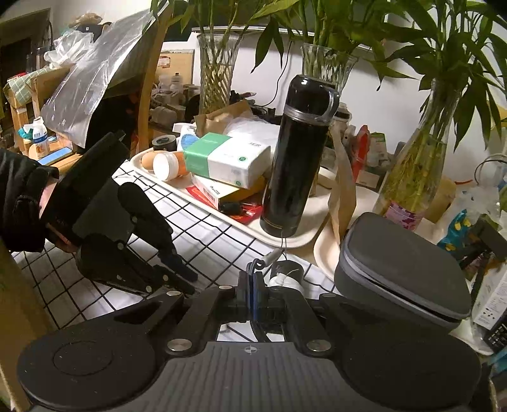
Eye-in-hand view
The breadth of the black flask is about 63 millimetres.
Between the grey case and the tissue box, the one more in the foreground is the grey case.
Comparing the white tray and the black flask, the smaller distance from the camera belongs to the black flask.
